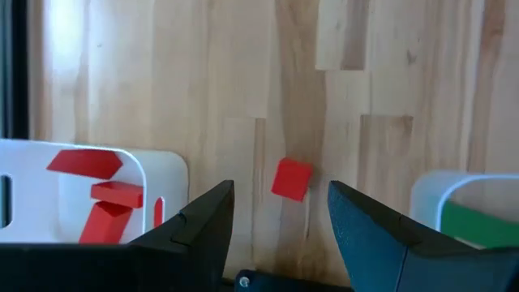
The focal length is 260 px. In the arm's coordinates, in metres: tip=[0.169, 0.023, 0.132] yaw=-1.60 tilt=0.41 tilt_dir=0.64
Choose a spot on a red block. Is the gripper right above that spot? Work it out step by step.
Red block: at (289, 178)
Spot straight below the gripper: (312, 165)
Offset right in the image: about -0.019 m
Offset up in the image: about -0.011 m
Image right, in the arm's axes = (cos(yaw), sin(yaw)) = (cos(-1.60), sin(-1.60)) = (-0.029, -1.000)
Image up, in the arm's axes = (-sin(yaw), cos(yaw)) = (1.000, -0.029)
Move = offset right * image right + offset up * image up = -0.019 * (-0.029, -1.000) + (-0.011) * (1.000, -0.029) = (-0.010, 0.019) m
Target = tip + move = (0.169, 0.023) + (-0.010, 0.019) = (0.159, 0.042) m
Distance to move = sqrt((-0.010)^2 + 0.019^2) = 0.021 m
Lined up (within 0.02 m)? 0.021 >= 0.02, so no
